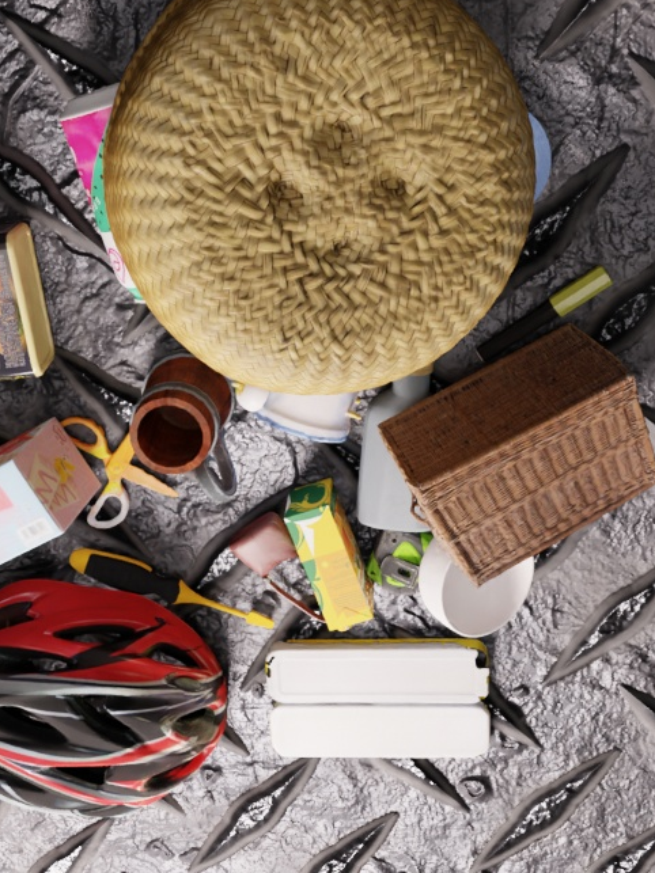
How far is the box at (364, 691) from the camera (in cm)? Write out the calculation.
Edge pixels: (266, 693), (488, 693)
True size ~ 20.9 cm
Size in the image = 488 - 266 = 222 px
Focal length ~ 1250 px
Distance = focal length * true size / size in the image = 1250 * 20.9 / 222 = 117.7 cm
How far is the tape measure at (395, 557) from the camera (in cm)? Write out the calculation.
Edge pixels: (407, 532), (389, 587)
True size ~ 5.1 cm
Size in the image = sqrt((407 - 389)**2 + (587 - 532)**2) = 58 px
Distance = focal length * true size / size in the image = 1250 * 5.1 / 58 = 109.9 cm
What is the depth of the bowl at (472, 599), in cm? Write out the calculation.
Edge pixels: (419, 567), (529, 590)
True size ~ 9.8 cm
Size in the image = sqrt((529 - 419)**2 + (590 - 567)**2) = 112 px
Distance = focal length * true size / size in the image = 1250 * 9.8 / 112 = 109.4 cm
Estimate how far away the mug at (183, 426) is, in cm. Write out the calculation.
Edge pixels: (155, 356), (230, 500)
True size ~ 13.6 cm
Size in the image = sqrt((230 - 155)**2 + (500 - 356)**2) = 162 px
Distance = focal length * true size / size in the image = 1250 * 13.6 / 162 = 104.9 cm
